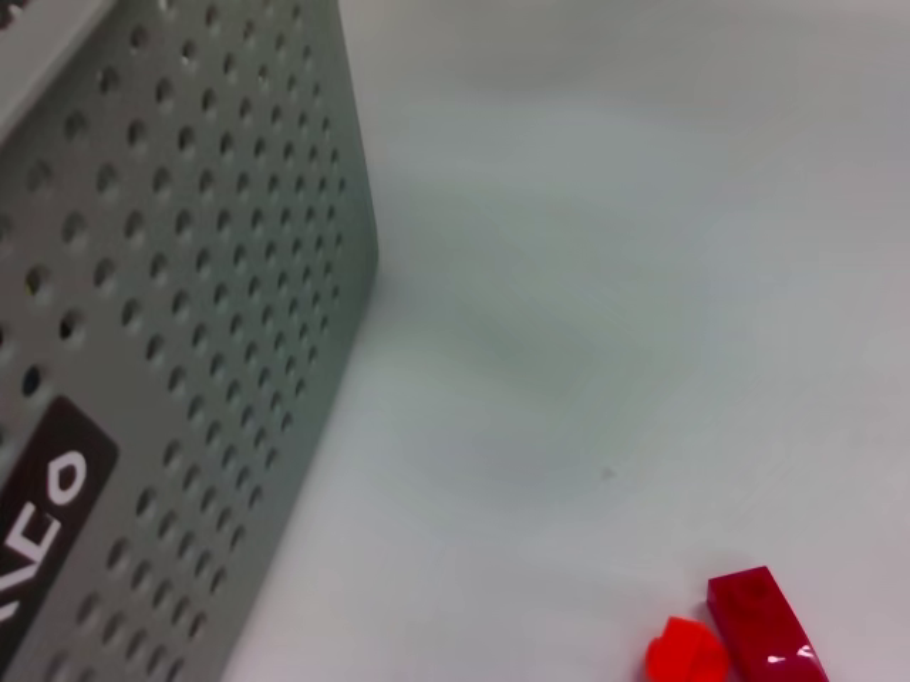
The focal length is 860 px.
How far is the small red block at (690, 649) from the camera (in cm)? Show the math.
Actual size ≈ 1.8 cm
Opposite edges: (647, 649), (724, 649)
Size in pixels = 724 - 647 = 77 px
Distance = focal length × actual size / size in pixels = 860 × 1.8 / 77 = 20.1 cm
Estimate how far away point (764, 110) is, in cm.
31.5
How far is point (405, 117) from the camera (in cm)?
33.1
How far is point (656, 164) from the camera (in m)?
0.305
